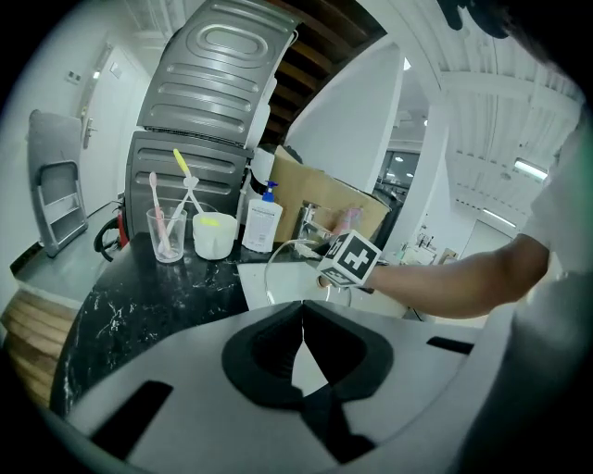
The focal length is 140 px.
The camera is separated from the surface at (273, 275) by 0.37 m.
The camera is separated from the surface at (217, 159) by 0.49 m.
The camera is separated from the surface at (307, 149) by 1.57 m.
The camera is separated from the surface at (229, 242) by 0.31 m.
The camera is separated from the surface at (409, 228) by 1.34 m.
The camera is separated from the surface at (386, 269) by 0.22 m.
